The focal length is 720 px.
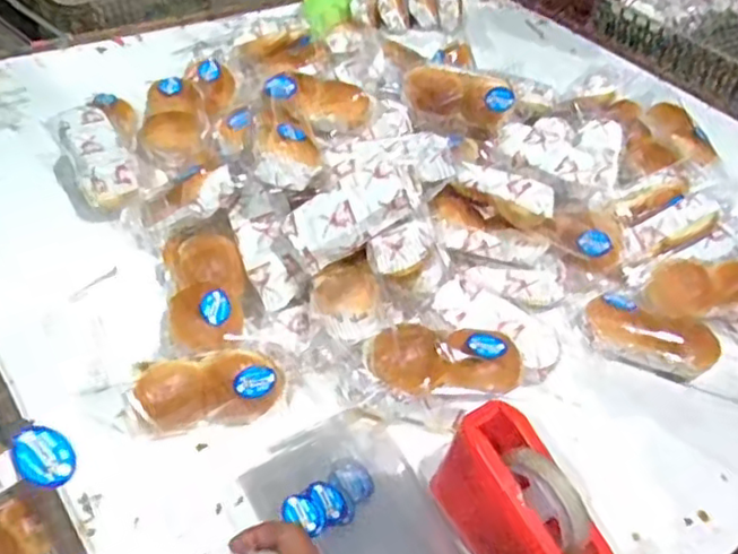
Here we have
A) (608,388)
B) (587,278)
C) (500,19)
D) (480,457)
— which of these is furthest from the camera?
(500,19)

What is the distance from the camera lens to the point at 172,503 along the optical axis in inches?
24.77

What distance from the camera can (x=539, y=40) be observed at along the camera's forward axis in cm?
152.0

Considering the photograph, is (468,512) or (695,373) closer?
(468,512)

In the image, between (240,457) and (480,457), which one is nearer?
(480,457)

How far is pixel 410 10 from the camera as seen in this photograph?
1.438 m

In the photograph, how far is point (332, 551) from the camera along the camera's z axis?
60.4cm

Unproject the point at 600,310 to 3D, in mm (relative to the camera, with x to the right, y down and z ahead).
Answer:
(260, 37, 800)

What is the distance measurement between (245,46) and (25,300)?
1.869 ft

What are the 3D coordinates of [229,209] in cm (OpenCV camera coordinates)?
(-15.3, -7.4, 79.4)

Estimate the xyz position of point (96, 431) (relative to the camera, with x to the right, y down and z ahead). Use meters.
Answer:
(-0.253, 0.143, 0.672)

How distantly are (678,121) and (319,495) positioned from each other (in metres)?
0.903

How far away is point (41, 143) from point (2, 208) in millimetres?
159

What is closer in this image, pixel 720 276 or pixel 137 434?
pixel 137 434

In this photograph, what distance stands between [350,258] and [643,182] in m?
0.435

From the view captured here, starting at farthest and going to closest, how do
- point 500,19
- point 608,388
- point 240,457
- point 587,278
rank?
point 500,19 > point 587,278 > point 608,388 > point 240,457

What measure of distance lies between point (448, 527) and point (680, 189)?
1.712ft

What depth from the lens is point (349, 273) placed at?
722 mm

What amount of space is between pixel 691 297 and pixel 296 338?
17.92 inches

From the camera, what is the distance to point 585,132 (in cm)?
99.9

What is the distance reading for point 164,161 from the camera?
92.4 cm

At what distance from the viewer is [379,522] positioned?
628 mm

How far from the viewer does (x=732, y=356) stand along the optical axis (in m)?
0.819
